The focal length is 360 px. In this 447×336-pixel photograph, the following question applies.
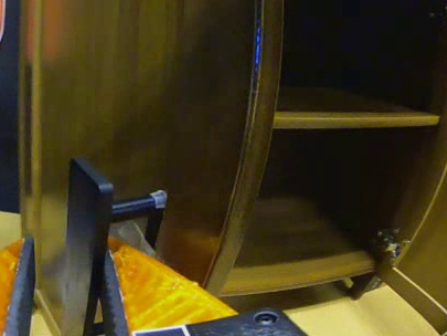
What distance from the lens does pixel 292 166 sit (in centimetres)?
75.0

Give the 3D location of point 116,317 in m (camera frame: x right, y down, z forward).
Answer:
(-0.024, 0.049, 0.090)

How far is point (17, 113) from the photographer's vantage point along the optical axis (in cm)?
63.0

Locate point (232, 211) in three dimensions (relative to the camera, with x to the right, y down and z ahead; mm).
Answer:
(4, 19, 139)

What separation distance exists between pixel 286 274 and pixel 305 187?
1.014ft

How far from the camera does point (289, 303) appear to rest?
1.801ft

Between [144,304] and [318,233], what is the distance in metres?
0.562

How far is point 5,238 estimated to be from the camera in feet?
2.055

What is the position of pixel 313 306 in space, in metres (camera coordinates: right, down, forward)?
(0.181, 0.273, 0.562)

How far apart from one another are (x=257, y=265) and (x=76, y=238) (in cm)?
40.6

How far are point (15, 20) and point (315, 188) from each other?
0.747m

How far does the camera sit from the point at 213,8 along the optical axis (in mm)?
116

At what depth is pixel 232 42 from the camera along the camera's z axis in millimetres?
116

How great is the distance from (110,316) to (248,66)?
0.319 feet

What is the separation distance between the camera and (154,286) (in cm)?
10.9

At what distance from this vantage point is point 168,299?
0.103m

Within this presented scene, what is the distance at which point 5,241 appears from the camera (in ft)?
2.008
